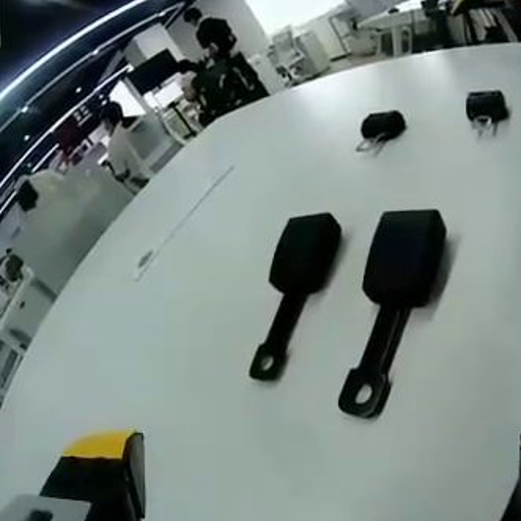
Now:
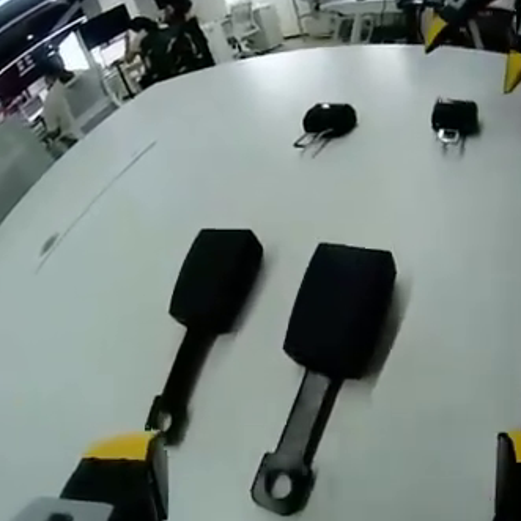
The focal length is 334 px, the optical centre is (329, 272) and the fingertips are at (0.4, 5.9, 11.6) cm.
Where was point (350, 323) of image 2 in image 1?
[411, 263]
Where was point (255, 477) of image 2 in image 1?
[342, 389]
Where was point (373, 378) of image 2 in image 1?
[435, 304]
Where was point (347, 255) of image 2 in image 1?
[405, 217]
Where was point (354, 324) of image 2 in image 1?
[414, 263]
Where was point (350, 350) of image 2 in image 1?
[415, 283]
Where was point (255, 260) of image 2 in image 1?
[336, 238]
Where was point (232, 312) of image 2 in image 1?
[320, 278]
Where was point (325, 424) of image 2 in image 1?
[397, 343]
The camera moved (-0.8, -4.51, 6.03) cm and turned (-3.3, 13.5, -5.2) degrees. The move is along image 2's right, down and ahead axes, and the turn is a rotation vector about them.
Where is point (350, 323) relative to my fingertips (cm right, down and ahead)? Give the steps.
Match in image 1: (411, 263)
Lens distortion: small
Without the rotation = (411, 263) rotated by (3.3, -13.5, 5.2) degrees = (332, 248)
Shift in y = 248 - 323 = -75 px
Pixels from centre = 248 - 272 = -24 px
Depth = (focal length × move down - pixels from centre × move ahead) / shift = (334 × (-4.51) - (-24) × 6.03) / (-75) = (-1506.34 - (-144.72)) / (-75) = -1361.62 / (-75) = 18.2 cm
Right of the camera = (x - centre x) × depth / focal length = (350 - 329) × 18.2 / 334 = 1.1 cm
Down from the camera = (y - centre y) × depth / focal length = (323 - 272) × 18.2 / 334 = 2.8 cm
From the fingertips = (right, down, depth) - fingertips = (1.1, 2.8, 18.2) - (0.4, 5.9, 11.6) = (0.7, -3.1, 6.6) cm
Between the fingers? no
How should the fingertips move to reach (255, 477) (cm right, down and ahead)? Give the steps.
Match in image 1: (342, 389)
Lens distortion: too large to triangulate
Depth by eye ≈ 15.3 cm
Right of the camera ≈ -4.0 cm
Down from the camera ≈ 11.1 cm
From the fingertips = (right, down, depth) - fingertips = (-4.0, 11.1, 15.3) - (0.4, 5.9, 11.6) = (-4.4, 5.2, 3.7) cm
Between the fingers? no
